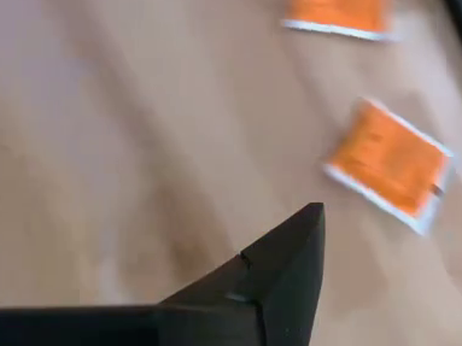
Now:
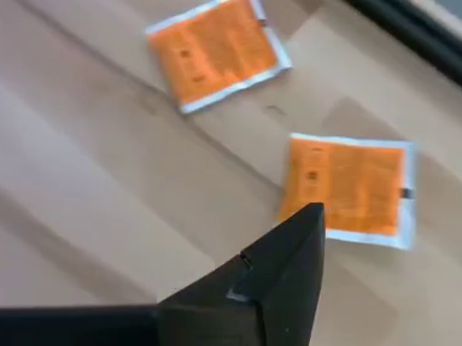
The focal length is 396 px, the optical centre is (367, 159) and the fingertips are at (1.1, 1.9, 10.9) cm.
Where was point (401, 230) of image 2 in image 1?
[422, 216]
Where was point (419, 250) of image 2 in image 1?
[428, 239]
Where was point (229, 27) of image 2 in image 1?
out of view
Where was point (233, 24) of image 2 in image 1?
out of view
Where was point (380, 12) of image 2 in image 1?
out of view
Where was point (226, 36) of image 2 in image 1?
out of view
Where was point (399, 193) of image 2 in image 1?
[431, 188]
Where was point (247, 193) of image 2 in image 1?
[313, 123]
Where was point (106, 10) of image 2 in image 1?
out of view
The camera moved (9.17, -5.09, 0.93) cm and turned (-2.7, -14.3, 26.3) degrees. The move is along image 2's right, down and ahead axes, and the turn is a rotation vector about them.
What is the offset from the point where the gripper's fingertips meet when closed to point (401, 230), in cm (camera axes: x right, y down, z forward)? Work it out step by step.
Match in image 1: (422, 216)
Lens distortion: small
With the camera's turn undone = (422, 216) rotated by (2.7, 14.3, -26.3) degrees = (542, 145)
Disparity in x = 542 − 401 = 141 px
Pixels from centre = 542 − 367 = 175 px
Depth = (focal length × move right − pixels from centre × move ahead) ÷ disparity = (396 × 9.17 − 175 × 0.93) ÷ 141 = (3631.32 − 162.75) ÷ 141 = 3468.57 ÷ 141 = 24.6 cm
Right of the camera = (x − centre x) × depth ÷ focal length = (401 − 367) × 24.6 ÷ 396 = 2.1 cm
Down from the camera = (y − centre y) × depth ÷ focal length = (230 − 159) × 24.6 ÷ 396 = 4.4 cm
Offset = (right, down, depth) − fingertips = (2.1, 4.4, 24.6) − (1.1, 1.9, 10.9) = (1.0, 2.5, 13.7) cm
Between the fingers? no
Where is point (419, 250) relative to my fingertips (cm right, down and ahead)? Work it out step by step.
Match in image 1: (428, 239)
Lens distortion: small
With the camera's turn undone = (428, 239) rotated by (2.7, 14.3, -26.3) degrees = (559, 165)
Disparity in x = 559 − 419 = 140 px
Pixels from centre = 559 − 367 = 192 px
Depth = (focal length × move right − pixels from centre × move ahead) ÷ disparity = (396 × 9.17 − 192 × 0.93) ÷ 140 = (3631.32 − 178.56) ÷ 140 = 3452.76 ÷ 140 = 24.7 cm
Right of the camera = (x − centre x) × depth ÷ focal length = (419 − 367) × 24.7 ÷ 396 = 3.2 cm
Down from the camera = (y − centre y) × depth ÷ focal length = (250 − 159) × 24.7 ÷ 396 = 5.7 cm
Offset = (right, down, depth) − fingertips = (3.2, 5.7, 24.7) − (1.1, 1.9, 10.9) = (2.1, 3.8, 13.8) cm
Between the fingers? no
